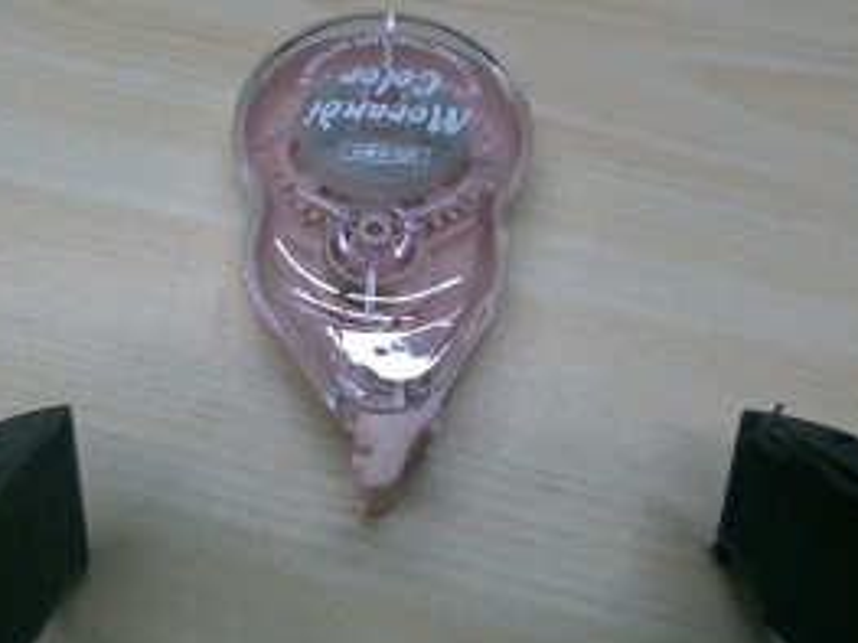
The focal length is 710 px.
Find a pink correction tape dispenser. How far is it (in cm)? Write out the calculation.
Pixel: (380, 122)
Endpoints: (248, 235), (501, 286)
Apparent size = √((501 - 248)² + (286 - 235)²) = 258 px
Real size ≈ 4.0 cm
Distance from the camera = focal length · real size / apparent size = 710 · 4.0 / 258 = 11.0 cm
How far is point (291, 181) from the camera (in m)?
0.11
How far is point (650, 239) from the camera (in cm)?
12.6
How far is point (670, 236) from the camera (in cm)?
12.6
